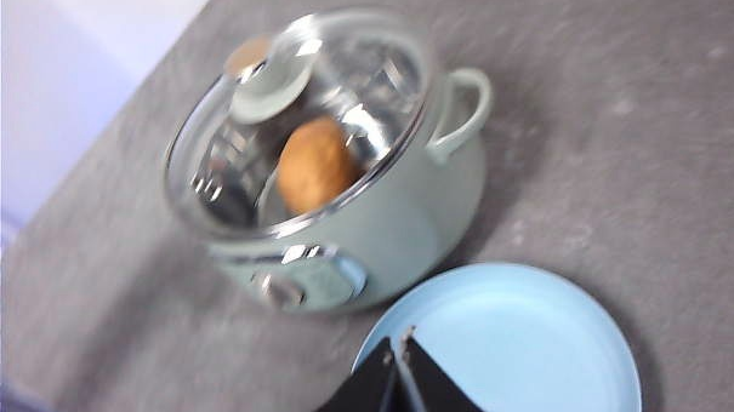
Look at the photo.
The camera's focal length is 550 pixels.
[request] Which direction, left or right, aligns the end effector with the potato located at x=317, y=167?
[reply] left
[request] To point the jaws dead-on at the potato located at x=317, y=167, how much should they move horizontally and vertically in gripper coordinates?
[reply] left: 6.4 cm, then down: 2.8 cm
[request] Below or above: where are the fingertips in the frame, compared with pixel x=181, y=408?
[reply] above
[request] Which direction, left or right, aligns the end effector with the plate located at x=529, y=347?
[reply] right
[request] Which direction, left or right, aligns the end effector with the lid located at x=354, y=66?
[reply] left
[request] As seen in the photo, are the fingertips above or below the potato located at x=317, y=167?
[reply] below
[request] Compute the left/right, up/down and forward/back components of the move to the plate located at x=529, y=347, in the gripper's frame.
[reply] right: 9.4 cm, then down: 13.5 cm, then forward: 21.9 cm
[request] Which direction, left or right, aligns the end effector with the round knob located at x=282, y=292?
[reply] left
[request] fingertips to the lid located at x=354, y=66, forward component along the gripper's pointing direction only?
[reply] 39.0 cm
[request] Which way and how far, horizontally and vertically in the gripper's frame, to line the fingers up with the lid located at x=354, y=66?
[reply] left: 3.7 cm, then up: 4.6 cm
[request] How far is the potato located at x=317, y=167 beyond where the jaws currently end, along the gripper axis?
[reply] 31.5 cm
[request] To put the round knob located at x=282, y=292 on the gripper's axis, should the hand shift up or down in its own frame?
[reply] down
